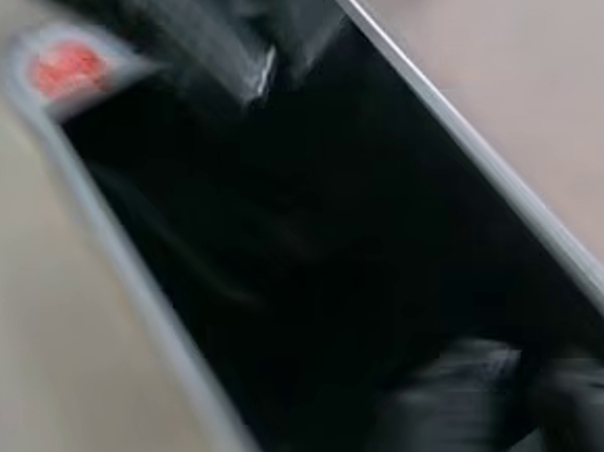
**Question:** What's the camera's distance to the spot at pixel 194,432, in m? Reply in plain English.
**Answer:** The distance between the lens and the spot at pixel 194,432 is 0.110 m.

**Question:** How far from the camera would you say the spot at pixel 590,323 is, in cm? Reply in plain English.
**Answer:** The spot at pixel 590,323 sits 10.7 cm from the camera.

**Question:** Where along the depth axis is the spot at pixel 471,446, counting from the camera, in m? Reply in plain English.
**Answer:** Relative to the camera, the spot at pixel 471,446 sits at a depth of 0.067 m.

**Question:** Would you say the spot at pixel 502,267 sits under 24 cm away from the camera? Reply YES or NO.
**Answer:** YES.

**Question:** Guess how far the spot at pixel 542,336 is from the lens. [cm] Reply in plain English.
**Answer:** Looking through the camera, the spot at pixel 542,336 is about 10.8 cm away.

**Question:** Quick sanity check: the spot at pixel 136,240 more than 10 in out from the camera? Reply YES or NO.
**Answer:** NO.

